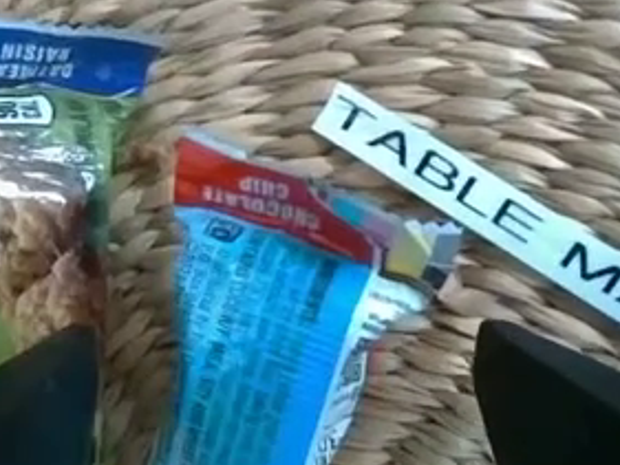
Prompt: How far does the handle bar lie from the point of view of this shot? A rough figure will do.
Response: No handle bar in this image

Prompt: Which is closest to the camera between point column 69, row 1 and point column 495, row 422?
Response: Point column 495, row 422

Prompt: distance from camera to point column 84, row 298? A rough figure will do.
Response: Roughly 11 cm

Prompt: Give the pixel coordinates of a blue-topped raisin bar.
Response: column 16, row 159

